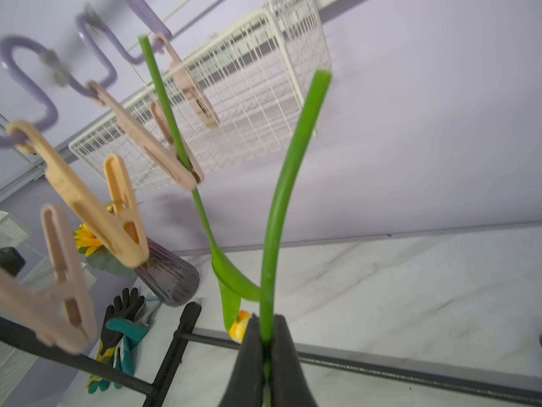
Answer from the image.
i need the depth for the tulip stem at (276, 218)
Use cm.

I'd estimate 6 cm.

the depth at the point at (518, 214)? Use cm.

Around 37 cm.

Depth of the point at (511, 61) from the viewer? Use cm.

The point at (511, 61) sits about 25 cm away.

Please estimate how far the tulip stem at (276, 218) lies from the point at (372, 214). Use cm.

~42 cm

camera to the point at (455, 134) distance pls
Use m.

The point at (455, 134) sits about 0.31 m away.

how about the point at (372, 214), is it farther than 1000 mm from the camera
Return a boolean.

False

